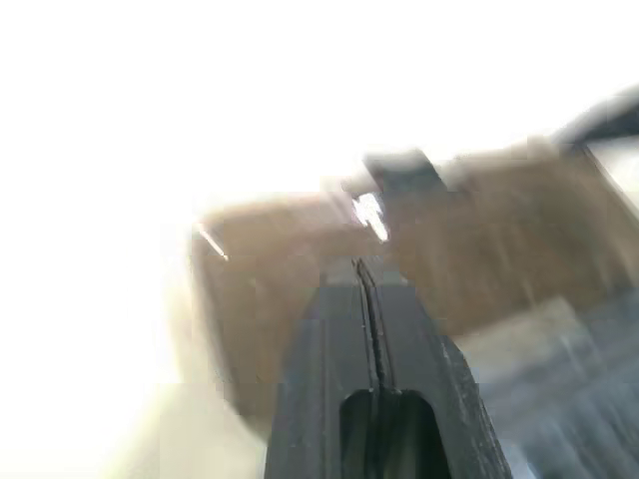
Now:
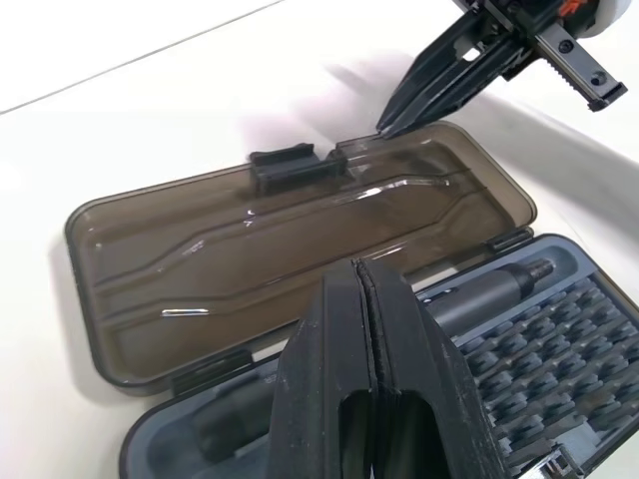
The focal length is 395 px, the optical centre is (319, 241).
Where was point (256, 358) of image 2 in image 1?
hidden
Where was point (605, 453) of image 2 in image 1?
out of view
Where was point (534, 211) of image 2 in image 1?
out of view
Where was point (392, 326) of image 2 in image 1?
on the gripper
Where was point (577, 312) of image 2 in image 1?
out of view
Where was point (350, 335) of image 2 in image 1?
on the gripper
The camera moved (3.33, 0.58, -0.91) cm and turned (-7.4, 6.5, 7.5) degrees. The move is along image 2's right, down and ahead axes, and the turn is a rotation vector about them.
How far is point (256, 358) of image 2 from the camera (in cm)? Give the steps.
Match in image 1: hidden, so can't triangulate
Depth by eye ≈ 14.9 cm
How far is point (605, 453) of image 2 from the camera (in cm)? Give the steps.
Match in image 1: out of view, so can't triangulate
Depth by eye ≈ 14.0 cm
